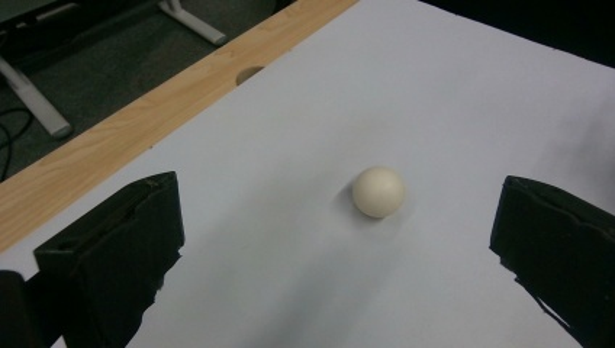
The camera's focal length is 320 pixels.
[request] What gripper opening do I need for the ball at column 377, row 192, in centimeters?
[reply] I'd say 4.0cm.
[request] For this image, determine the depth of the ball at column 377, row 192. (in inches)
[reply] Close to 9.1in.
